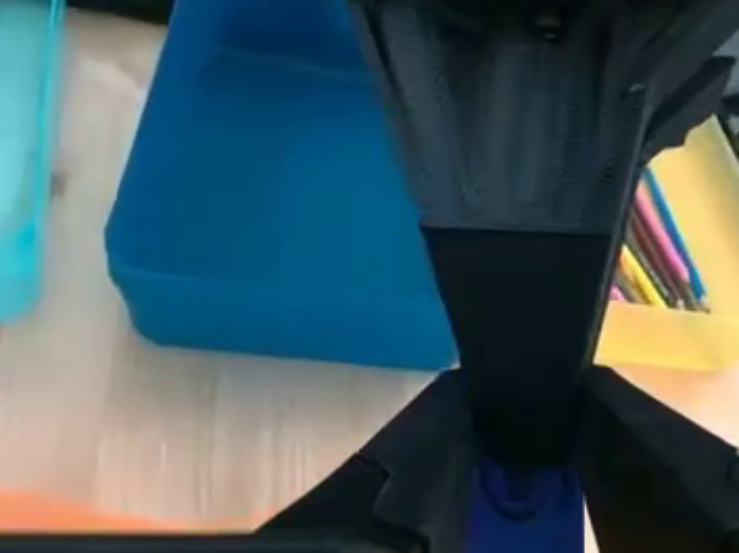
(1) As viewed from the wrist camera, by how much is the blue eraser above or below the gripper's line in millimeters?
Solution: 13 millimetres down.
